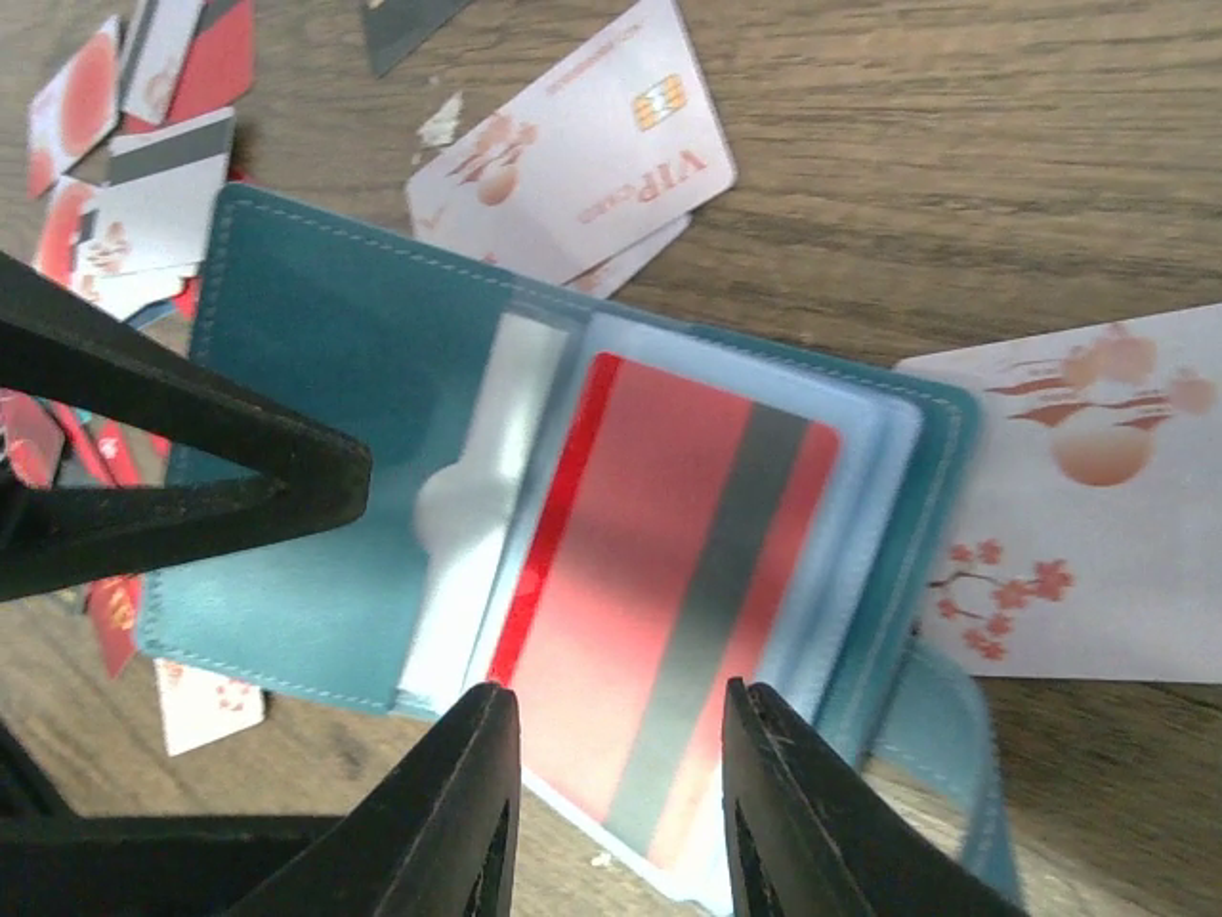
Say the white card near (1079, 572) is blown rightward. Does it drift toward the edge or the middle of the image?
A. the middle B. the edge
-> B
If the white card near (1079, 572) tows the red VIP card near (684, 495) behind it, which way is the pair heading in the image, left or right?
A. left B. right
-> B
